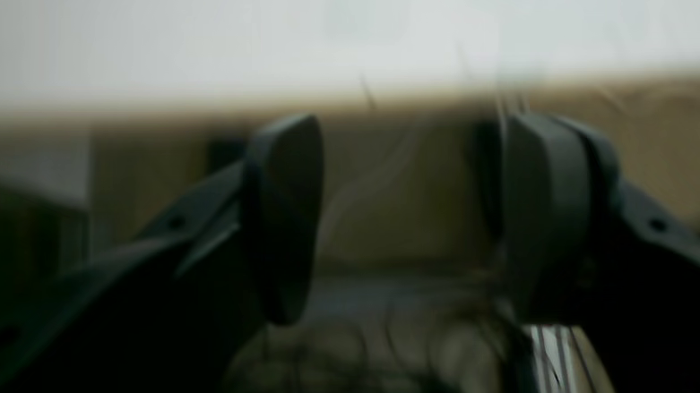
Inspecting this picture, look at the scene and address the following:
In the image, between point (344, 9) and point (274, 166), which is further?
point (344, 9)

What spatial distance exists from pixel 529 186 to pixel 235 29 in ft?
0.461

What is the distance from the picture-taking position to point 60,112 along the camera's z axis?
19.6 centimetres

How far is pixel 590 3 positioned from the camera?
170 mm

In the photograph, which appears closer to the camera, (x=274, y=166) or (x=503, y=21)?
(x=274, y=166)

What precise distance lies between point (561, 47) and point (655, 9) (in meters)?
0.040

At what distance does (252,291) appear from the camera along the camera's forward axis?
0.094 meters

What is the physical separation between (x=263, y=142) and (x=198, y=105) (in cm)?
10.3

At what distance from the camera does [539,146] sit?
84mm

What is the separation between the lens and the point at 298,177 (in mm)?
105

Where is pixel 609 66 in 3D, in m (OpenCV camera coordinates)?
(0.095, -0.047, 0.165)

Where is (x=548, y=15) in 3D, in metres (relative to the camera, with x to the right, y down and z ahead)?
(0.075, -0.068, 0.171)

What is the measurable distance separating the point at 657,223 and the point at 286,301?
0.232 feet

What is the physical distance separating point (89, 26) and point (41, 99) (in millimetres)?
33

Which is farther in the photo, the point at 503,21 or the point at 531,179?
the point at 503,21

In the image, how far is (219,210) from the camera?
90 millimetres

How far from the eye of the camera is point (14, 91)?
0.660 ft

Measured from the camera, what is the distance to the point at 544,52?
0.169 meters

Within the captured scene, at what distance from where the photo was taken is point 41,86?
19.9 centimetres

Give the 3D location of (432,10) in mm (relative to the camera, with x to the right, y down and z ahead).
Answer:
(31, -70, 179)

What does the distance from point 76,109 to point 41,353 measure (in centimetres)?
15.8
